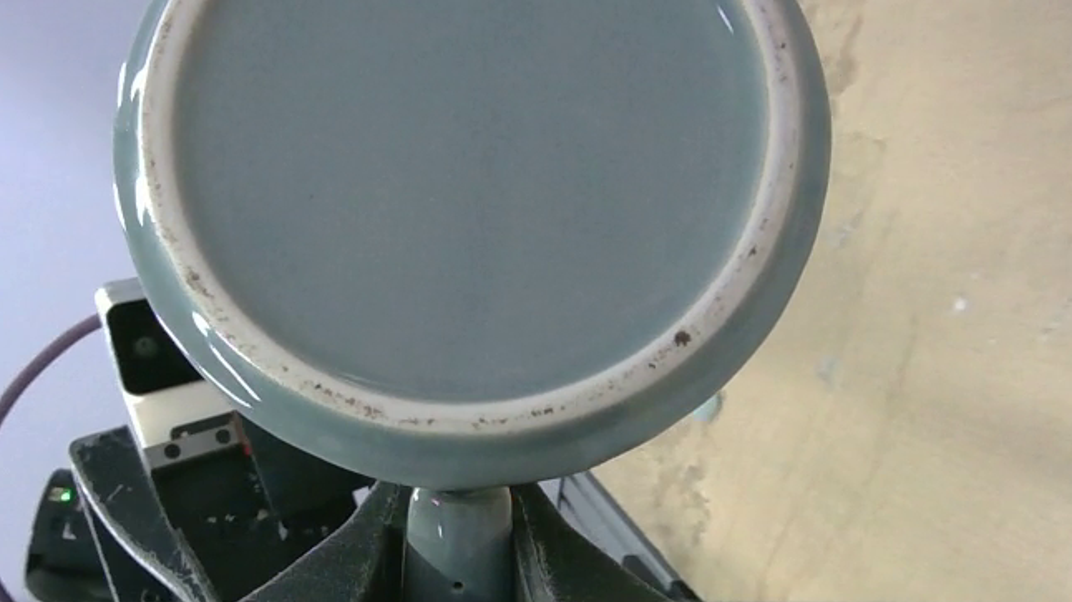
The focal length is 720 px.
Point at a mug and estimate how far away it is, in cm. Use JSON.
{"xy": [472, 196], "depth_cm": 9.8}
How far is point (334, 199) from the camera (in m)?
0.10
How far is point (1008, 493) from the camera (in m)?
0.27
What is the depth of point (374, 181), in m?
0.10
